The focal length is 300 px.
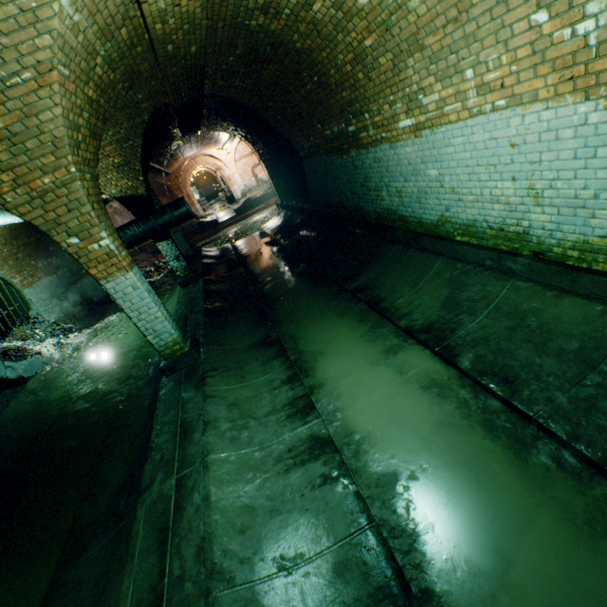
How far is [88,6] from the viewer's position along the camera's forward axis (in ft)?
9.48

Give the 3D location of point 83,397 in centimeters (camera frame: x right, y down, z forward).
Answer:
(-503, 216, 696)

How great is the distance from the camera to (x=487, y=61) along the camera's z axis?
116 inches

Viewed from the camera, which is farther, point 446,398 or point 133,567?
point 446,398

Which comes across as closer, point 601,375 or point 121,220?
point 601,375

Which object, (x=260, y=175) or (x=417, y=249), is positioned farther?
(x=260, y=175)

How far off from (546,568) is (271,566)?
1.93 m

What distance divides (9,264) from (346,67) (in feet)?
37.1

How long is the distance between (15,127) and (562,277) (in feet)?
19.7

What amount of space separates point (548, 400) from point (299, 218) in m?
10.2

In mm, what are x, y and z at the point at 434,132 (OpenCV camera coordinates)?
(1736, -2263, 4012)

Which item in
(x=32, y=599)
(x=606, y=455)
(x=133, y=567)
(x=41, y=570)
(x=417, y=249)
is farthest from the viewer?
(x=417, y=249)

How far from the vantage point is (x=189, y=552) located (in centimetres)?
253

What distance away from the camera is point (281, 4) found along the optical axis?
13.3 ft

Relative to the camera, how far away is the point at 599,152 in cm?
255

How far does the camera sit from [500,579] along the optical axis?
6.71 ft

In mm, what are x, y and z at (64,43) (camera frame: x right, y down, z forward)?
(-2273, -2481, 2893)

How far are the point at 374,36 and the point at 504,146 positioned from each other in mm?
2171

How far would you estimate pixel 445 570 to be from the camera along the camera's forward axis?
219cm

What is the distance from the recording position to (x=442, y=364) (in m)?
3.73

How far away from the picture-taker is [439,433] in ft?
9.95

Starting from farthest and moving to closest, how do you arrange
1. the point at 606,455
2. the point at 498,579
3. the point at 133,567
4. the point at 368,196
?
the point at 368,196 → the point at 133,567 → the point at 606,455 → the point at 498,579

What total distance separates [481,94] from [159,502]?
536cm
